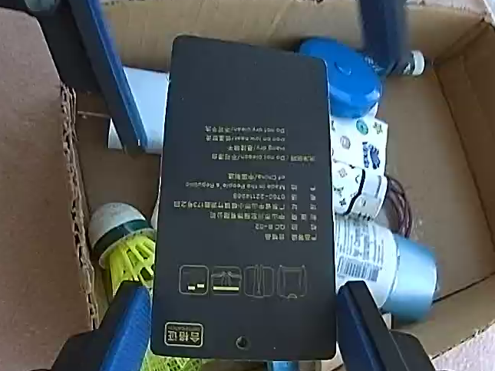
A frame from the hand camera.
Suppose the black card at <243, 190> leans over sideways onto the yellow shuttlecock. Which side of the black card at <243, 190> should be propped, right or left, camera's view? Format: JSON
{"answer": "left"}
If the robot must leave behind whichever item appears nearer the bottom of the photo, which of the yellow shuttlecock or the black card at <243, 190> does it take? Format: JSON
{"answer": "the black card"}
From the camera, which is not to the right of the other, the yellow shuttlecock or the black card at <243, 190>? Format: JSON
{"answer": "the yellow shuttlecock"}
